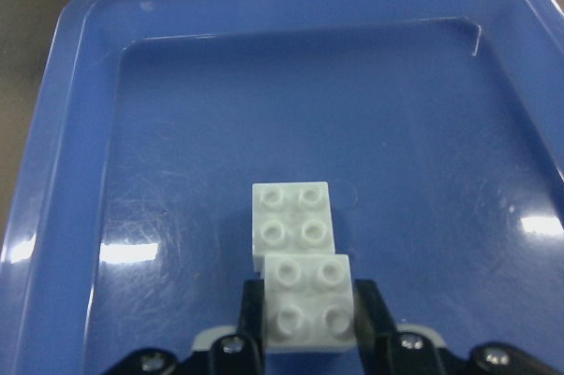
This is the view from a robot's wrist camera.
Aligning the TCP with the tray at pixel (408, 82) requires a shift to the right.
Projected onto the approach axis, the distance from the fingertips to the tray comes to 9 cm.
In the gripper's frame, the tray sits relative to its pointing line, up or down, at 9 cm up.
